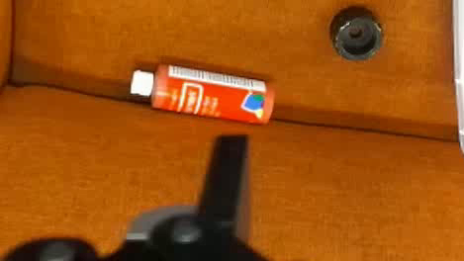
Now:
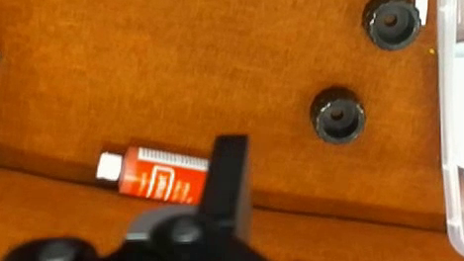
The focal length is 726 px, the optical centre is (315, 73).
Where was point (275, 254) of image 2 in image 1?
[298, 163]
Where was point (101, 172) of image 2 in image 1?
[134, 89]
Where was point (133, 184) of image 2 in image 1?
[164, 99]
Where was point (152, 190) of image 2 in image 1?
[183, 104]
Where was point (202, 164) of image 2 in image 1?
[228, 81]
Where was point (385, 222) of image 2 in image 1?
[401, 134]
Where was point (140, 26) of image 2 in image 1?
out of view
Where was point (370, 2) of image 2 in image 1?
out of view
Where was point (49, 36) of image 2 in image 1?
out of view
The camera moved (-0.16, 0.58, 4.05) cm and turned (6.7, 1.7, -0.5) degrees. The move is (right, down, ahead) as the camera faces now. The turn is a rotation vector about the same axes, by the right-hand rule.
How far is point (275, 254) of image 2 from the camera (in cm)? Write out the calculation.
In image 1: (298, 163)
Lens distortion: small
With the camera's turn undone = (298, 163) rotated by (-6.7, -1.7, 0.5) degrees = (275, 251)
Disparity in y = 251 - 254 = -3 px, too small to triangulate
Depth: about 80.9 cm
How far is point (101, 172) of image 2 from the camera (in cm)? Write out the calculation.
In image 1: (134, 89)
Lens distortion: small
With the camera's turn undone = (134, 89) rotated by (-6.7, -1.7, 0.5) degrees = (109, 173)
Disparity in x = 109 - 101 = 8 px, too small to triangulate
Depth: about 81.7 cm
